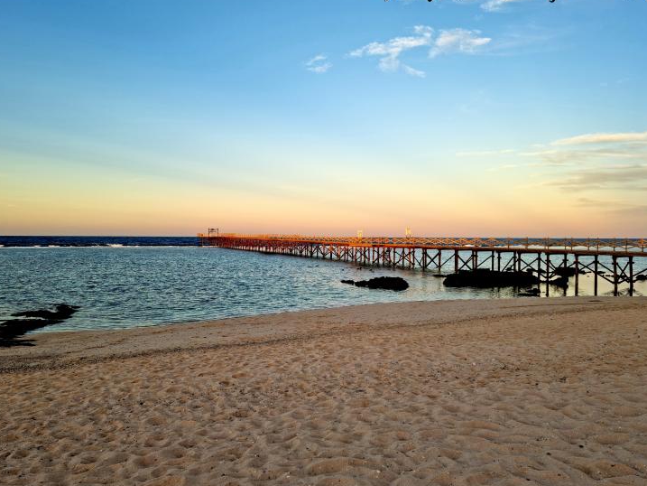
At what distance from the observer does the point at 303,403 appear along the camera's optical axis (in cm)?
724

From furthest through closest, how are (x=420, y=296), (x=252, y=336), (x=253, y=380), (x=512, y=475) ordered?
(x=420, y=296) > (x=252, y=336) > (x=253, y=380) > (x=512, y=475)

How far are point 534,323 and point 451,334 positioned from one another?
3.40 meters

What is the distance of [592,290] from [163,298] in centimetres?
3390

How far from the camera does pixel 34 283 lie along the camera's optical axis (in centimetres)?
3568

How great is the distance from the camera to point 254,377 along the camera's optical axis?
29.0 ft

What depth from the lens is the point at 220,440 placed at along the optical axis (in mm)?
5862

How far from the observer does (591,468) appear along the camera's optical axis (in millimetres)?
4745

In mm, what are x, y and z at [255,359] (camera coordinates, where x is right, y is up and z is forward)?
(-1559, -2701, 10387)

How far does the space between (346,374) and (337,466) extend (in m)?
3.86

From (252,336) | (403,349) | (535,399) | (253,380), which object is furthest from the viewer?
(252,336)

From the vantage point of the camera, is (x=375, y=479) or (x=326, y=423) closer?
(x=375, y=479)

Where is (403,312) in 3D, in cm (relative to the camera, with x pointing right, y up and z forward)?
(350, -303, 1976)

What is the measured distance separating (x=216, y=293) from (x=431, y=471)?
87.3 feet

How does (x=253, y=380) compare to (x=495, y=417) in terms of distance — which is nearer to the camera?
(x=495, y=417)

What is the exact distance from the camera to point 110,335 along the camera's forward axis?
16.1 m

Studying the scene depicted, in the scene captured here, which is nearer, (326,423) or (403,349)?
(326,423)

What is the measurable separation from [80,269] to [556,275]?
50.7 meters

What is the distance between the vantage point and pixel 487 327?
14089mm

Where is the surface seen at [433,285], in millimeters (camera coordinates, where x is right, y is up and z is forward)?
(9080, -3573, 37400)

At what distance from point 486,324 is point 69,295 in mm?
25382

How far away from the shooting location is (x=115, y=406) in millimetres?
7409

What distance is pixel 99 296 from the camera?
92.3 ft
